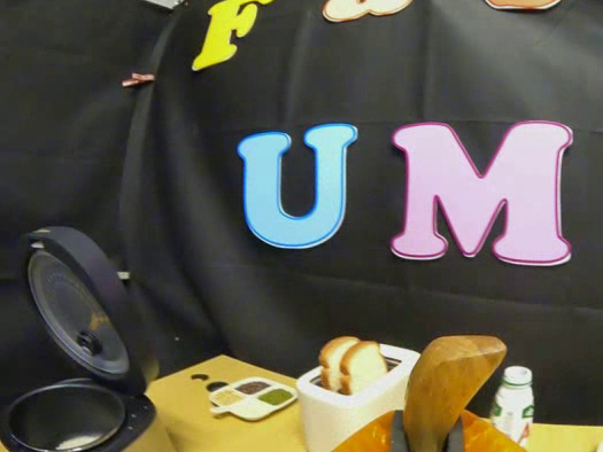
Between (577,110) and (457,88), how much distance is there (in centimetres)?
24.0

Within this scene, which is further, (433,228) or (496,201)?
(433,228)

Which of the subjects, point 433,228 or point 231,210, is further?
point 231,210

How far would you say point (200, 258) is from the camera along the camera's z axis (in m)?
0.95

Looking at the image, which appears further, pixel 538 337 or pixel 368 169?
pixel 368 169

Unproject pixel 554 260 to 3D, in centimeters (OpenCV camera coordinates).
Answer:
(44.8, 7.0, 54.9)

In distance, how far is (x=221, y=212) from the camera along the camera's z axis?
96.2 cm

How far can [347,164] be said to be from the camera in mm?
766

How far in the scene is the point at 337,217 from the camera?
78.3cm

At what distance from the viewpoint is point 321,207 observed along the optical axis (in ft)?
2.63

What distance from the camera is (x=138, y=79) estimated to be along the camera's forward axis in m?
1.03

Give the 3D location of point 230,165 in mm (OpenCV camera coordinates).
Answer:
(-190, -172, 935)

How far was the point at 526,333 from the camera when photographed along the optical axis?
1.892 ft

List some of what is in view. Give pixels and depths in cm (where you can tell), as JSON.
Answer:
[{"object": "divided seasoning dish", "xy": [250, 398], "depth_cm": 69.3}, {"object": "small bottle", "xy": [512, 400], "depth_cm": 38.1}, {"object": "wooden spoon", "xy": [451, 376], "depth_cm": 10.0}, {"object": "white toaster", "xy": [347, 407], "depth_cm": 43.7}, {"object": "open rice cooker", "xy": [79, 446]}]

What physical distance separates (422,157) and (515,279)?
0.32 meters

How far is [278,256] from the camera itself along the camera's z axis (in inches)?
34.21

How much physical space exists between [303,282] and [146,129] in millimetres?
719

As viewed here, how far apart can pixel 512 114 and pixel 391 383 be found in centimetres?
58.1
